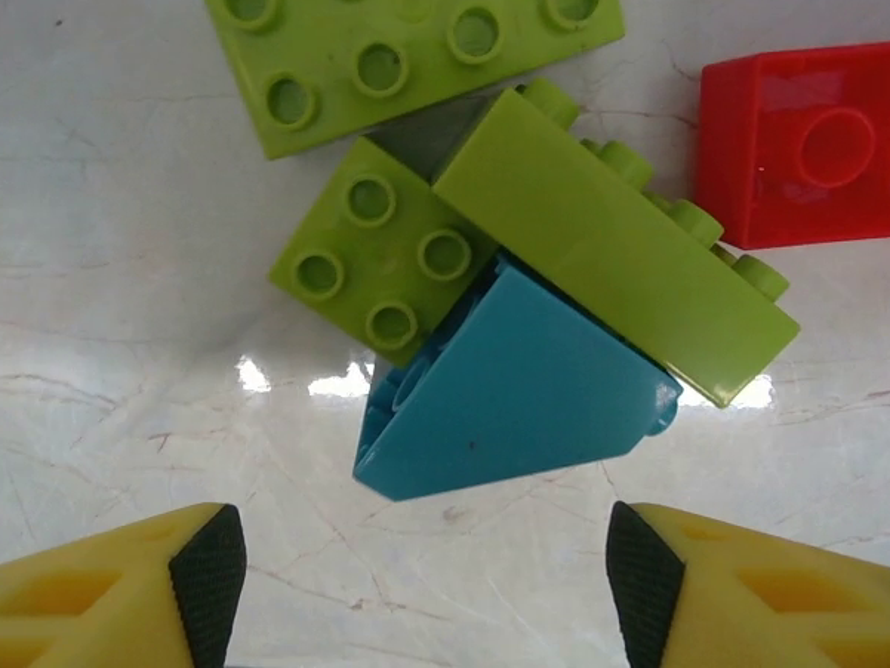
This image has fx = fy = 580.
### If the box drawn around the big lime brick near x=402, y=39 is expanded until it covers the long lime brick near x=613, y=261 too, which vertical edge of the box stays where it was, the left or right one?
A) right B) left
B)

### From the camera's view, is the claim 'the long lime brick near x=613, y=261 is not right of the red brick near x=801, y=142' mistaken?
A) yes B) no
B)

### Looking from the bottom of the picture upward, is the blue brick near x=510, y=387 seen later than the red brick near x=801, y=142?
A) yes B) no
B)

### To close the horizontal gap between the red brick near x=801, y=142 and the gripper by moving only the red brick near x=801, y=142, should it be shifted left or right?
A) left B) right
A)

